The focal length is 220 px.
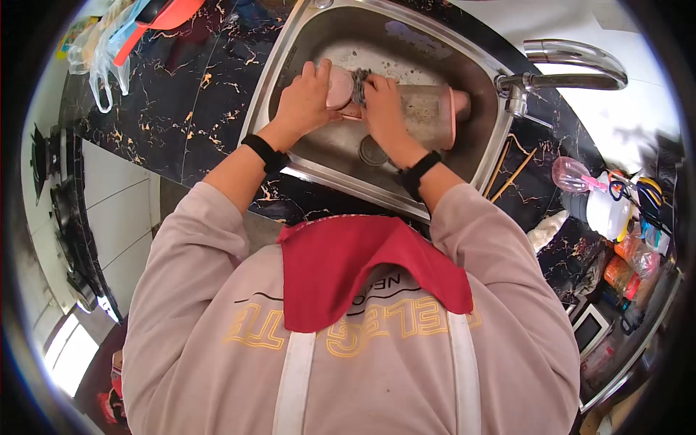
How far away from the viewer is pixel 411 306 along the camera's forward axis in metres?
0.17

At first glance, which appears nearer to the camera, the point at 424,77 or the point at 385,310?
the point at 385,310

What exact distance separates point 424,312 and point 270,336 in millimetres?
122

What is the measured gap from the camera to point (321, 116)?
0.33 meters

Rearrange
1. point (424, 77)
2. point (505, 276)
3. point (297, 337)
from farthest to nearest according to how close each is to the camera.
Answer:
1. point (424, 77)
2. point (505, 276)
3. point (297, 337)

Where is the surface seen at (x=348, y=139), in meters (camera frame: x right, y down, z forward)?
(-0.012, -0.200, 0.562)

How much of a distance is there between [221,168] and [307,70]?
21.0cm

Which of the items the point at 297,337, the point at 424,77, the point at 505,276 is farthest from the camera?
the point at 424,77

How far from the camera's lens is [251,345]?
13.2 cm

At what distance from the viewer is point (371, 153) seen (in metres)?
0.54

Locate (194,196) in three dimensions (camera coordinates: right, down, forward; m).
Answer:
(-0.190, -0.022, 0.218)

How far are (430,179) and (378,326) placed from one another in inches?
9.30

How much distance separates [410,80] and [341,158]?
0.934 ft

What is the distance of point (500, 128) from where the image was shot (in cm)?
37.0

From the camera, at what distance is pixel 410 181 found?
0.38 metres

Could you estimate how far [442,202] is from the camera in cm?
29.7

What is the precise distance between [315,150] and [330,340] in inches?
18.68

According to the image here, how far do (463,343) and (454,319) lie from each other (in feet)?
0.08

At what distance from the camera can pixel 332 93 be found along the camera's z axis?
1.103ft

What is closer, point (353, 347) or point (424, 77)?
point (353, 347)

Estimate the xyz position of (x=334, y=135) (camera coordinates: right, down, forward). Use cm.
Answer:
(-4.9, -20.9, 55.7)

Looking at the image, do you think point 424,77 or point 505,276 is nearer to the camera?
point 505,276

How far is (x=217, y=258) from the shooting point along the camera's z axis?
0.741 feet
